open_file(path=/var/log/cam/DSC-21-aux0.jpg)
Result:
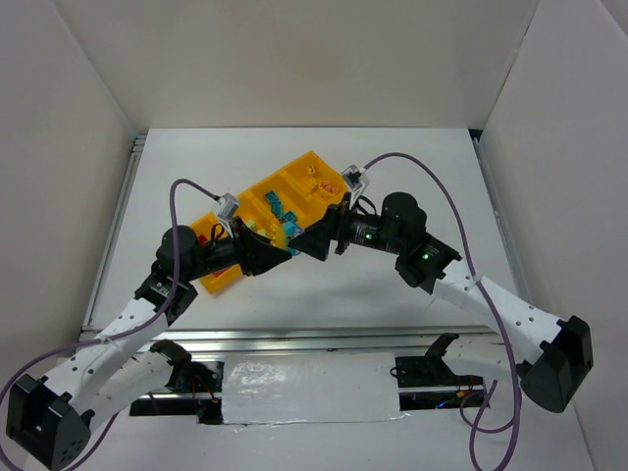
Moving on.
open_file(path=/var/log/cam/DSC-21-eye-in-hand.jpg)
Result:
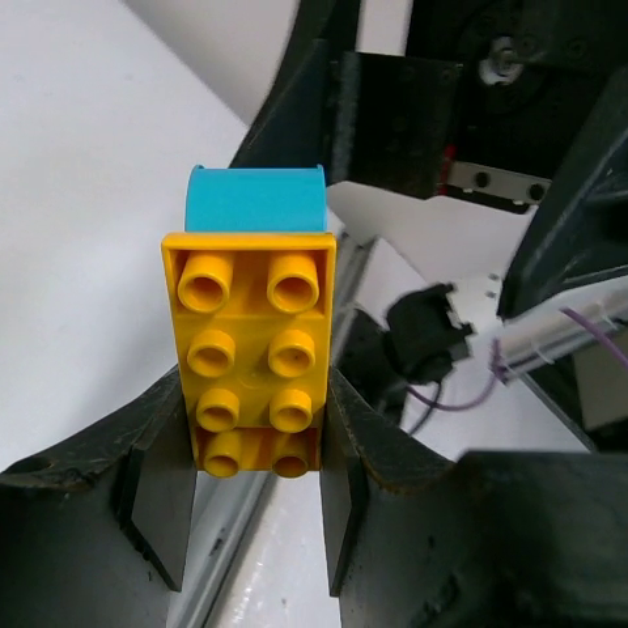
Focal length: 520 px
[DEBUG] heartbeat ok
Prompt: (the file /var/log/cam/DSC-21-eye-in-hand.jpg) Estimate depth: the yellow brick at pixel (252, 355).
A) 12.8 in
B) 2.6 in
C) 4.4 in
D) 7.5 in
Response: C

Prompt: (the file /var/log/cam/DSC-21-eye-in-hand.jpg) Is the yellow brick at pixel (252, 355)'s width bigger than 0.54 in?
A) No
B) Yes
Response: B

